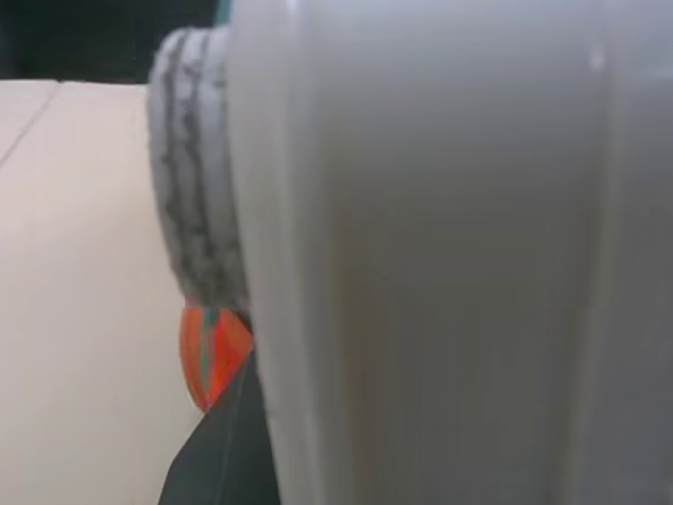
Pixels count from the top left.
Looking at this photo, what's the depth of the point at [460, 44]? about 2.1 inches
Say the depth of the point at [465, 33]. about 2.1 inches
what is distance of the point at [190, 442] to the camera about 2.6 inches
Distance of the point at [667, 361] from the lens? about 2.2 inches
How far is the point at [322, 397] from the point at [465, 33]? about 1.3 inches
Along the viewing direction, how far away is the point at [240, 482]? about 2.4 inches
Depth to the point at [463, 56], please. about 2.1 inches
